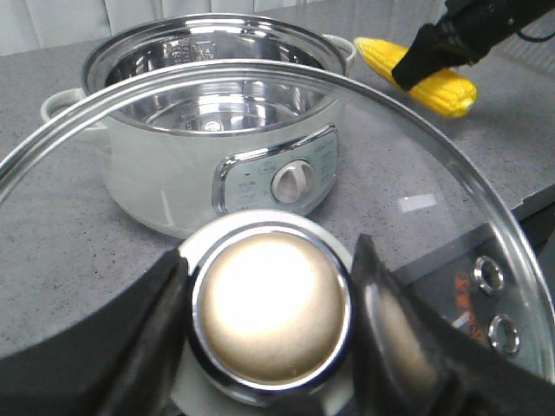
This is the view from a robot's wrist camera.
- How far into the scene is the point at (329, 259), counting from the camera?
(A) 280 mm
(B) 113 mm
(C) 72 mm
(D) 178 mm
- (B) 113 mm
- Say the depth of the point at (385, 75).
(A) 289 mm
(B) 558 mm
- (B) 558 mm
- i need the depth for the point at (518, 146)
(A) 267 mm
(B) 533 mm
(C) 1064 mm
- (B) 533 mm
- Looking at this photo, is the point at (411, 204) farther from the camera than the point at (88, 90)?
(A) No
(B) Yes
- (B) Yes
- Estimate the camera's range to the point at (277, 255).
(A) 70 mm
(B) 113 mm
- (B) 113 mm
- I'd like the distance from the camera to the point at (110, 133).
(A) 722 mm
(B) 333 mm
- (B) 333 mm
